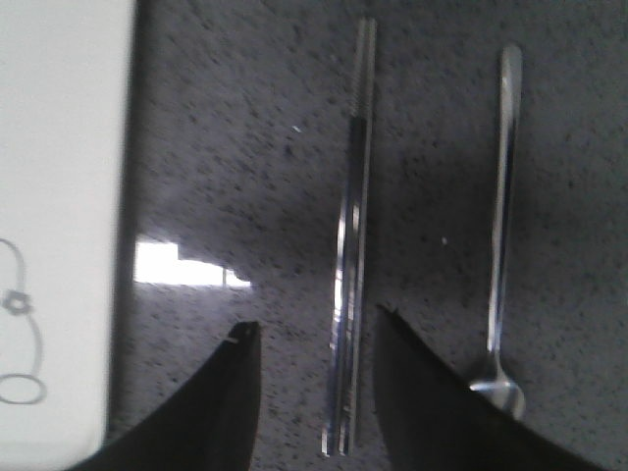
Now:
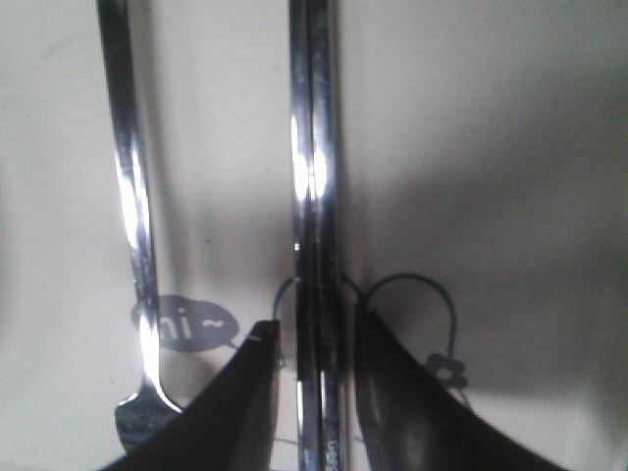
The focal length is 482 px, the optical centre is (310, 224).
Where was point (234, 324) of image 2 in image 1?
out of view
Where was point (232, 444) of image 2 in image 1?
on the gripper
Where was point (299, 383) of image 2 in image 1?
out of view
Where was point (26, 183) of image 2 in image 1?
out of view
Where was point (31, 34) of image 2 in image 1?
out of view
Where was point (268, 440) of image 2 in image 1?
on the gripper
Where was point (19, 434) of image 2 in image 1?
out of view
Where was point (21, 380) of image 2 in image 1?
out of view
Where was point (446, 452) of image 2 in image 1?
on the gripper
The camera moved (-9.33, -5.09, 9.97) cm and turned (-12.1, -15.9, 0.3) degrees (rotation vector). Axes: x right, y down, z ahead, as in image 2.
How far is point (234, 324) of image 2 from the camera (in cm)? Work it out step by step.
Match in image 1: out of view, so can't triangulate
Depth by eye ≈ 13.5 cm
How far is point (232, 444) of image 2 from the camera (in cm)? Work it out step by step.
Match in image 1: it moves with the camera, so can't triangulate
Depth by eye ≈ 6.8 cm
